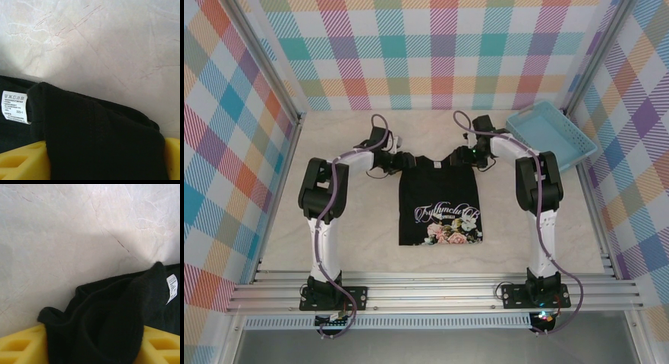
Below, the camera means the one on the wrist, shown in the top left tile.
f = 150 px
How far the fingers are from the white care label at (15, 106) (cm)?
About 8.7cm
